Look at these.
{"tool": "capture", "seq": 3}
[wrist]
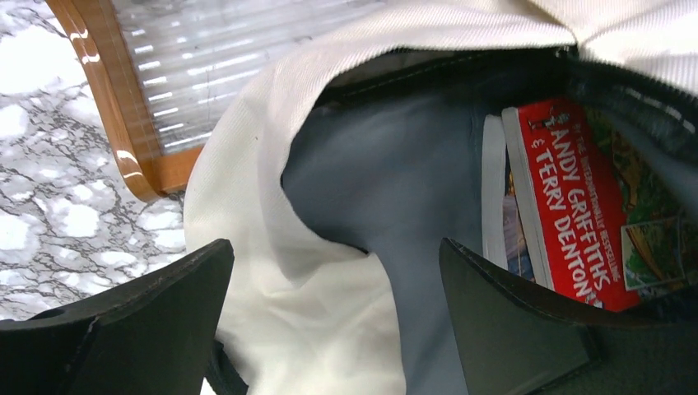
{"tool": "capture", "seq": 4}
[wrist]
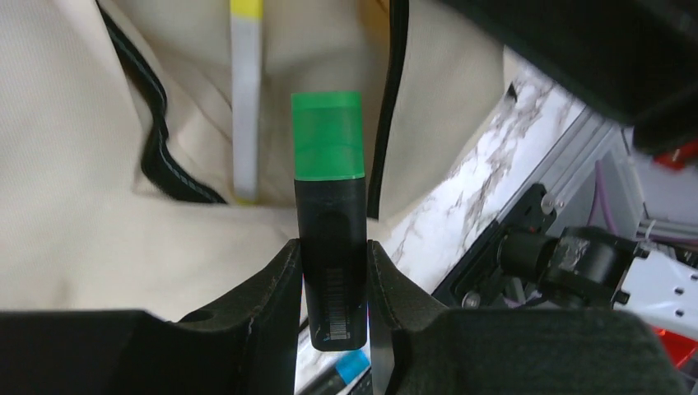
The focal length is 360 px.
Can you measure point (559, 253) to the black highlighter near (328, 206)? 0.341 m
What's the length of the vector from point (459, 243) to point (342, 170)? 0.343 m
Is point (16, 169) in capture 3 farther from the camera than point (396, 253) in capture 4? No
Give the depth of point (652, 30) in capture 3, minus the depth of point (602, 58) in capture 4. 0.035 m
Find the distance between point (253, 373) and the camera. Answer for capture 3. 0.225 m
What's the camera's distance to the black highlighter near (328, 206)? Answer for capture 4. 0.127 m
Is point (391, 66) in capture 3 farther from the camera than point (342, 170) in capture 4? Yes
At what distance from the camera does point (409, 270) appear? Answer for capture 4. 0.403 m
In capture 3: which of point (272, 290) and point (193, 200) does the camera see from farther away Point (272, 290)
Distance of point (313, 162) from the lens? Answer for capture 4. 0.124 m
